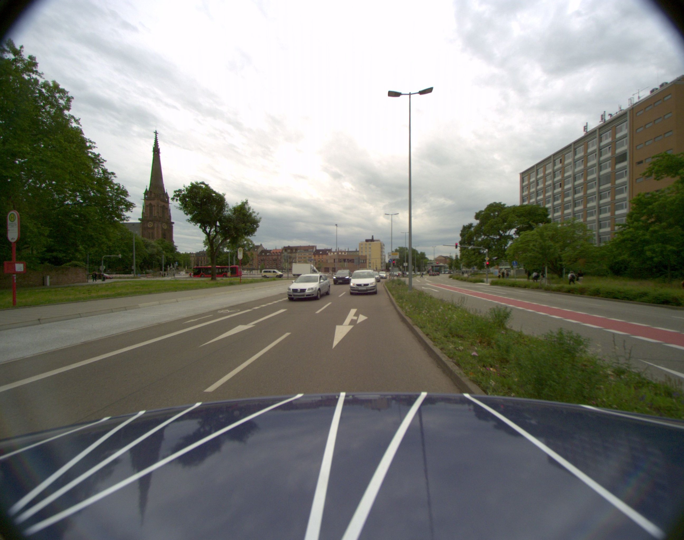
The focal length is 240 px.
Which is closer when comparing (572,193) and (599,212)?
(599,212)

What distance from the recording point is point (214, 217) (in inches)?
1013

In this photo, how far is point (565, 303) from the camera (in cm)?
1344

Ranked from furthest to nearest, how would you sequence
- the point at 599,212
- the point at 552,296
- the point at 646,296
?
the point at 599,212 → the point at 552,296 → the point at 646,296

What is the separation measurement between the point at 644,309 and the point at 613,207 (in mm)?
69153

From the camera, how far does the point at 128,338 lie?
656 centimetres

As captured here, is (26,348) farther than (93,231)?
No

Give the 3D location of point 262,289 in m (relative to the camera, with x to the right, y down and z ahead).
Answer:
(-7.14, 1.52, 21.27)

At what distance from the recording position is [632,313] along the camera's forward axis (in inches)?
411

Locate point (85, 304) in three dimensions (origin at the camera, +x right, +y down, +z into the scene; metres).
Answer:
(-11.47, 1.43, 10.69)

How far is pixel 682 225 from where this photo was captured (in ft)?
63.8

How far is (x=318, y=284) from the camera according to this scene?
1377 cm

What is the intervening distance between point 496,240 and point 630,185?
2837 centimetres

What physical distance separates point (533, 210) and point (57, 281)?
84848 millimetres

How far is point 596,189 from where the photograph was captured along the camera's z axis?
6094cm

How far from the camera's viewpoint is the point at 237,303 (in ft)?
43.9

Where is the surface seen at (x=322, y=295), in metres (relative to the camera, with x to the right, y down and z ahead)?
(-1.25, 1.36, 14.18)

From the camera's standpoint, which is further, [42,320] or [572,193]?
[572,193]

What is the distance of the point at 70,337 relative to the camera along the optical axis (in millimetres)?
6680

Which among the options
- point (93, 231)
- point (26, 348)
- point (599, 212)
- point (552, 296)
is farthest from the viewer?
point (599, 212)

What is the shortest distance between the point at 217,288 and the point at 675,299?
2765 centimetres

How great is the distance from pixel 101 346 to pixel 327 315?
20.8 feet

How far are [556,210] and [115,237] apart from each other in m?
107
